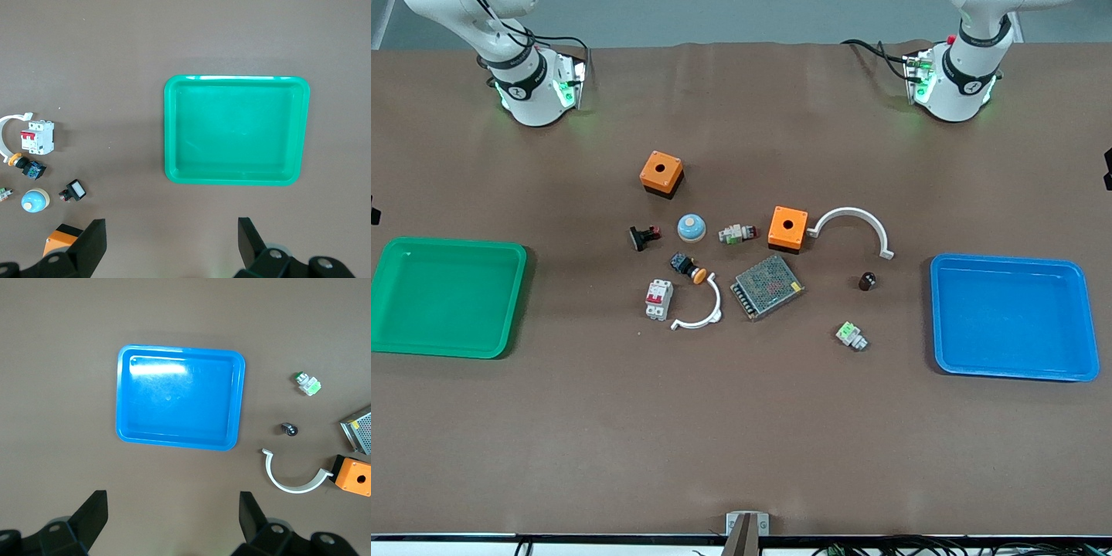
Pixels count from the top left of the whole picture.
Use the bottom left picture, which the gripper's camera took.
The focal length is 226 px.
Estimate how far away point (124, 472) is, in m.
0.666
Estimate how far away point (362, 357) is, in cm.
57.4
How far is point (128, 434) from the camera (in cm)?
62.8
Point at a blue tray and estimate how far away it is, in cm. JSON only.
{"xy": [180, 349], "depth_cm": 57.6}
